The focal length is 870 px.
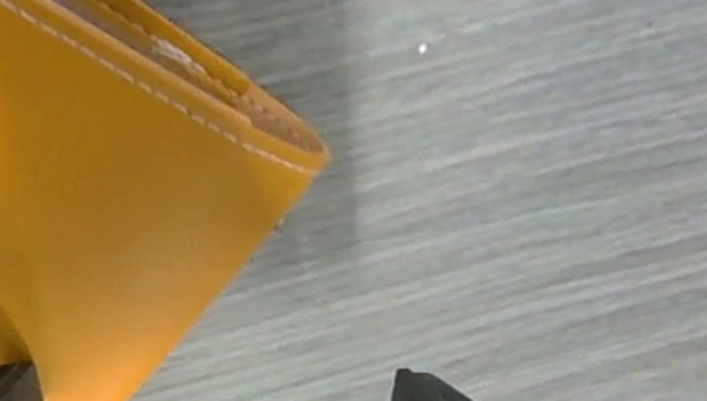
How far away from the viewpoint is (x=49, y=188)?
11.9cm

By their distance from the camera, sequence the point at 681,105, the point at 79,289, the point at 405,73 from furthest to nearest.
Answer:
the point at 681,105, the point at 405,73, the point at 79,289

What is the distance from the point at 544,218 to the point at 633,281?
0.104 ft

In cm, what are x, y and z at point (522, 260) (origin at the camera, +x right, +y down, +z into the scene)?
(3.3, 1.3, 18.3)

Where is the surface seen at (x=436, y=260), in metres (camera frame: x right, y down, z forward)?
(0.016, 0.012, 0.175)

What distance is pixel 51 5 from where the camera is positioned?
0.347 feet

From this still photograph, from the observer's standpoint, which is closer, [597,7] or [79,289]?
[79,289]

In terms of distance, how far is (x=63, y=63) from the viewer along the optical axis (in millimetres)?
110

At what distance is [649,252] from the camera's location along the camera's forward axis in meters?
0.192

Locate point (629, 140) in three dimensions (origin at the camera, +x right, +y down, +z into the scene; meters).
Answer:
(0.051, -0.011, 0.175)

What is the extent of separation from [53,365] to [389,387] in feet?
0.262

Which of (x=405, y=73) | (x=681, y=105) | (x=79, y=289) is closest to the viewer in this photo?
(x=79, y=289)

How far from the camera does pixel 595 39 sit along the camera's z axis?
0.160 meters

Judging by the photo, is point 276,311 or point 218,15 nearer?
point 218,15

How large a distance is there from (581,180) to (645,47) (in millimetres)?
27

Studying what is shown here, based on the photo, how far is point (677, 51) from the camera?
0.548ft

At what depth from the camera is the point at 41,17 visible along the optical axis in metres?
0.106

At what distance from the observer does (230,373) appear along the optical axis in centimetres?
17.5

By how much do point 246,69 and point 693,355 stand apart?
135mm

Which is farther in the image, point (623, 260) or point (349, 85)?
point (623, 260)

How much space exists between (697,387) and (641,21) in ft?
0.344

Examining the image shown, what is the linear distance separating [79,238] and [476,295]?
8.9cm

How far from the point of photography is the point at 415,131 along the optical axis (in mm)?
158
